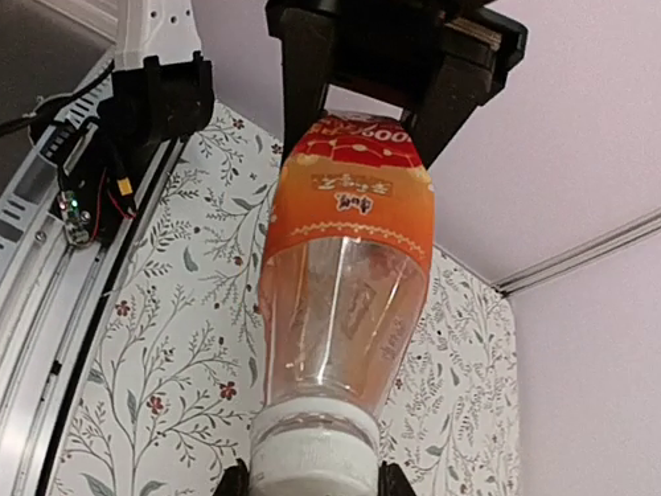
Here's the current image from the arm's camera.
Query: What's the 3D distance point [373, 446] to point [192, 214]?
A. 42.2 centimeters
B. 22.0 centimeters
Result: A. 42.2 centimeters
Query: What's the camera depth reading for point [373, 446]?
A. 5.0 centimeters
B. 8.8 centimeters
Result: B. 8.8 centimeters
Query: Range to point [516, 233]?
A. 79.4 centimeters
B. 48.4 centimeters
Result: A. 79.4 centimeters
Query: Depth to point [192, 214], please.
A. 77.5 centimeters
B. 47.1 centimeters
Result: B. 47.1 centimeters
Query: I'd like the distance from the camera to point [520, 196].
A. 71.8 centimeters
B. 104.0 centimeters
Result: A. 71.8 centimeters
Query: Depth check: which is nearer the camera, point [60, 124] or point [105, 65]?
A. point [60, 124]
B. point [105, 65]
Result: A. point [60, 124]
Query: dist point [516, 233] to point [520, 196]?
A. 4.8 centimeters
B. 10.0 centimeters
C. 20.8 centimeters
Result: B. 10.0 centimeters
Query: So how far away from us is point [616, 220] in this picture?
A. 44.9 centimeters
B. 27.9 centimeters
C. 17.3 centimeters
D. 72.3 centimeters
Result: D. 72.3 centimeters
